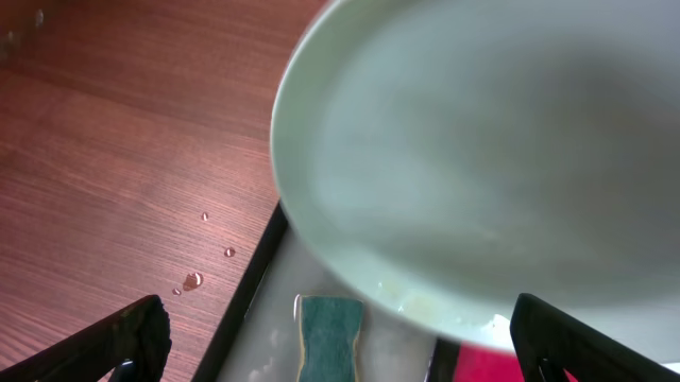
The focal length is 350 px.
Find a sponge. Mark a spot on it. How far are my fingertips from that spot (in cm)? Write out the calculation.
Where the fingertips would meet: at (336, 313), depth ≈ 9.5 cm
Sponge: at (332, 314), depth ≈ 29.2 cm
Ahead = object depth - fingertip depth = 29.2 - 9.5 = 19.7 cm
Right of the fingertips ≈ -0.6 cm
Down from the fingertips ≈ 7.0 cm
Straight-line distance = √(ahead² + right² + down²) = √(19.7² + (-0.6)² + 7.0²) = 20.9 cm
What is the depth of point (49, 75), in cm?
41.8
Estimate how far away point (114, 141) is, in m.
0.385
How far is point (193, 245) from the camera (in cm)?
34.1
